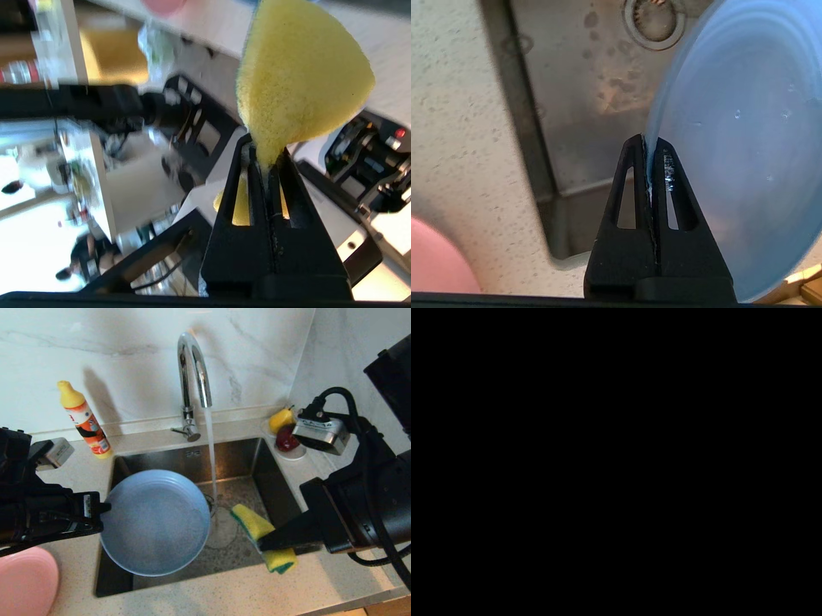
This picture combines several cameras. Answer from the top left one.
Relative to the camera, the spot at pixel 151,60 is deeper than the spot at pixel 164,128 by 153.6 cm.
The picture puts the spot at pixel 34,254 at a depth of 360.3 cm.
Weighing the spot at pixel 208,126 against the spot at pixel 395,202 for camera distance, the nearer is the spot at pixel 208,126.
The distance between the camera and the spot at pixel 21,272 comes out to 352.8 cm.
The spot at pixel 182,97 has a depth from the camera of 60.0 cm.
